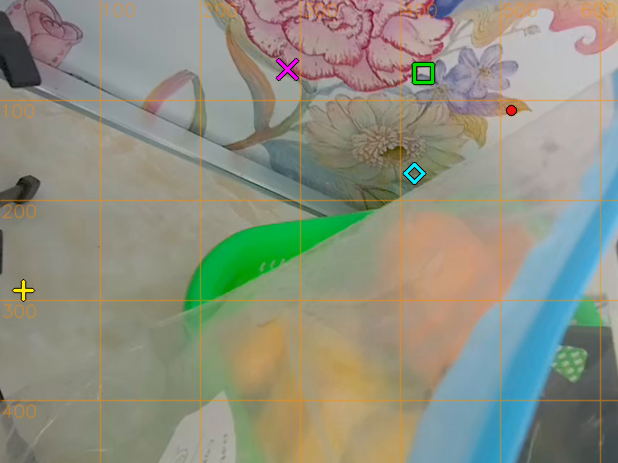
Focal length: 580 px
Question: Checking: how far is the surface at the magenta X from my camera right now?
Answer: 46.3 cm

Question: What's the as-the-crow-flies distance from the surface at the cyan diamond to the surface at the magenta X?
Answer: 14.6 cm

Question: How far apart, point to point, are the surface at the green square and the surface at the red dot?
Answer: 8.2 cm

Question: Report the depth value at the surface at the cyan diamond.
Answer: 53.2 cm

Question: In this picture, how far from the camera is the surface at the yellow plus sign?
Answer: 37.9 cm

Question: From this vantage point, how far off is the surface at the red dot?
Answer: 46.5 cm

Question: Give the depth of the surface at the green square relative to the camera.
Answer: 44.9 cm

